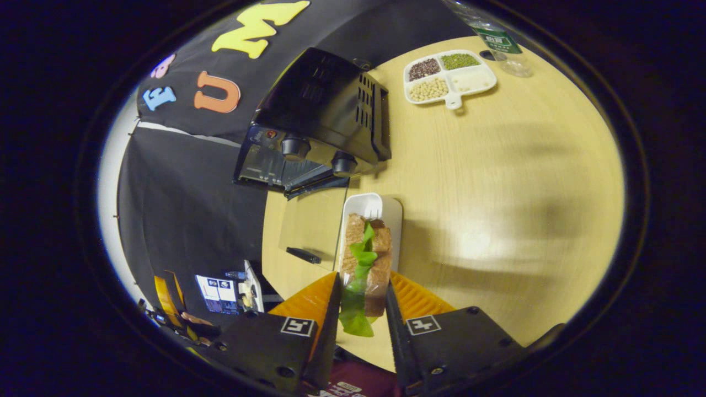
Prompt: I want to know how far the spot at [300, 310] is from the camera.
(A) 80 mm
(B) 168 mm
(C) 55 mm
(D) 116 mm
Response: A

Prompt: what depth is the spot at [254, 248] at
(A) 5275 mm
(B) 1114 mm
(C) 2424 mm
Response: B

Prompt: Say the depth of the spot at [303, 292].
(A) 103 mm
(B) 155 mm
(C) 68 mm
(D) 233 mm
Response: A

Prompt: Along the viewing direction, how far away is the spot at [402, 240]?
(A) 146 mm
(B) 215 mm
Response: B

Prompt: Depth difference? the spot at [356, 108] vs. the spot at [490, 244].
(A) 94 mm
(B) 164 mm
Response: A

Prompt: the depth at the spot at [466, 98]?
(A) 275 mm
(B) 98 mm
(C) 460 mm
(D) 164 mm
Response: D

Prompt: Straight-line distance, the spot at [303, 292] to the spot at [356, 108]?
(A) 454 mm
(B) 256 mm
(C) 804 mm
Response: B

